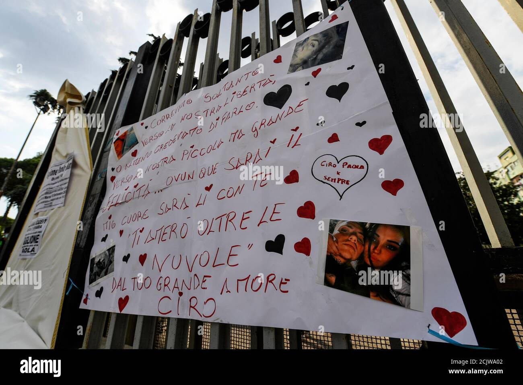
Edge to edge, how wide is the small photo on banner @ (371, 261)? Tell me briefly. 19.9cm wide.
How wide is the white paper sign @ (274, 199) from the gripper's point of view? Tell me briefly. I'd put it at 84.9cm.
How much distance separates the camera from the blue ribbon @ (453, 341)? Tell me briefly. It's about 43.5cm away.
